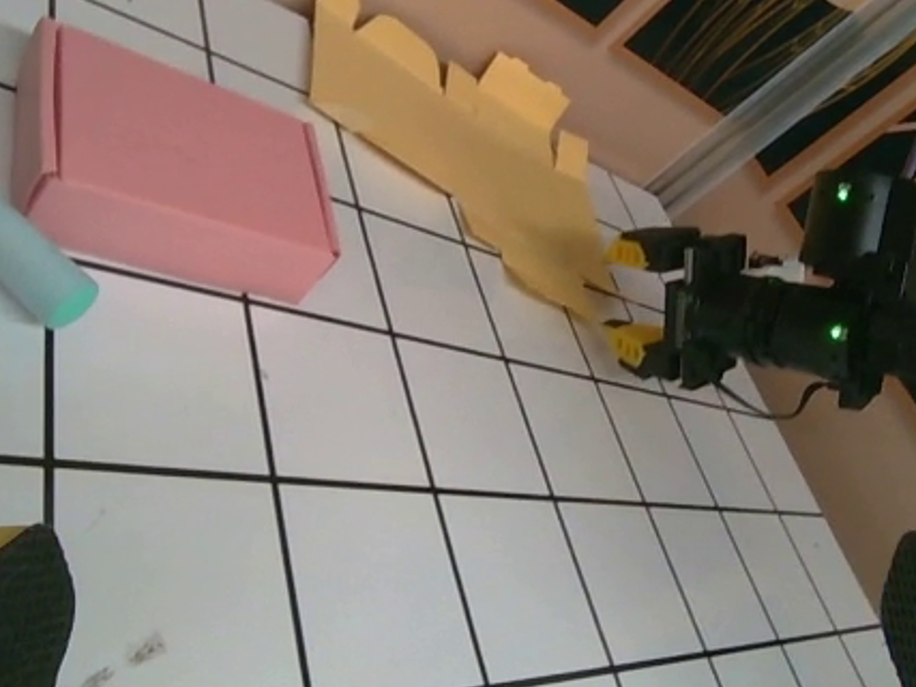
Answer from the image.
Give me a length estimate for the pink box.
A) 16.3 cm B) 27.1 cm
A
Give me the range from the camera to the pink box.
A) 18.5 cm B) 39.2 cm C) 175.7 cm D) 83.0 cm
B
